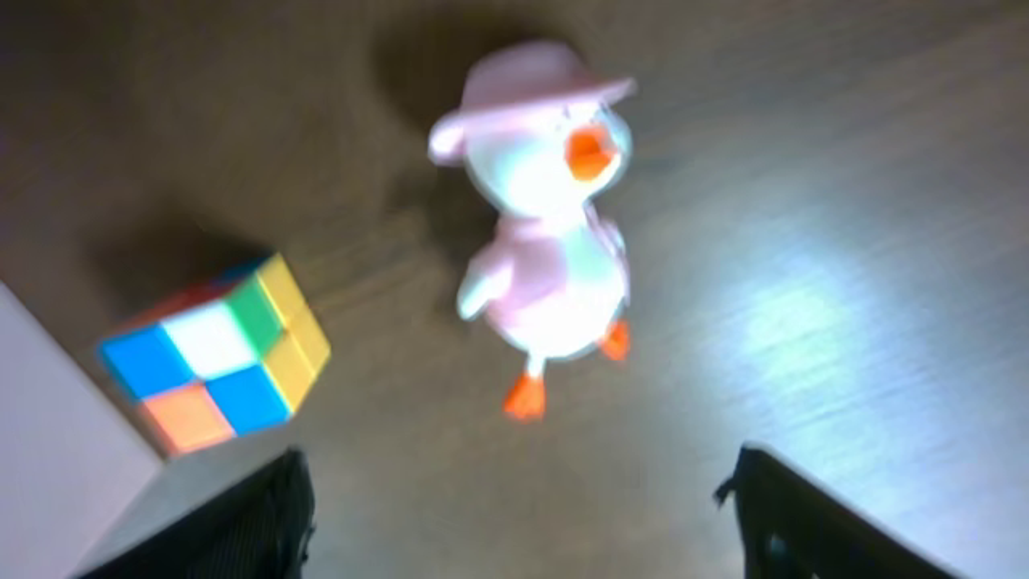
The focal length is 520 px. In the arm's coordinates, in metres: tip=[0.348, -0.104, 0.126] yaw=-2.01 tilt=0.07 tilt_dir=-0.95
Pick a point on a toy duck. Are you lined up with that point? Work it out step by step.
Toy duck: pixel (534, 134)
Spot straight below the gripper: (501, 297)
Gap right in the image ≈ 0.010 m
Gap up in the image ≈ 0.053 m
Image right, in the arm's axes = (cos(yaw), sin(yaw)) = (cos(-2.01), sin(-2.01)) = (-0.425, -0.905)
Image up, in the arm's axes = (-sin(yaw), cos(yaw)) = (0.905, -0.425)
Move = gap right · image right + gap up · image up = 0.010 · (-0.425, -0.905) + 0.053 · (0.905, -0.425) = (0.044, -0.032) m
Goal = tip + move = (0.348, -0.104) + (0.044, -0.032) = (0.392, -0.136) m
Length of the move = √(0.044² + (-0.032)²) = 0.054 m
Lined up (within 0.02 m)? 0.054 ≥ 0.02, so no
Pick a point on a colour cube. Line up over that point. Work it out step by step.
Colour cube: pixel (216, 361)
Spot straight below the gripper: (501, 297)
Gap right in the image ≈ -0.099 m
Gap up in the image ≈ -0.021 m
Image right, in the arm's axes = (cos(yaw), sin(yaw)) = (cos(-2.01), sin(-2.01)) = (-0.425, -0.905)
Image up, in the arm's axes = (-sin(yaw), cos(yaw)) = (0.905, -0.425)
Move = gap right · image right + gap up · image up = -0.099 · (-0.425, -0.905) + (-0.021) · (0.905, -0.425) = (0.023, 0.099) m
Goal = tip + move = (0.348, -0.104) + (0.023, 0.099) = (0.371, -0.005) m
Length of the move = √(0.023² + 0.099²) = 0.102 m
Lined up before moving (within 0.02 m)? 0.102 ≥ 0.02, so no
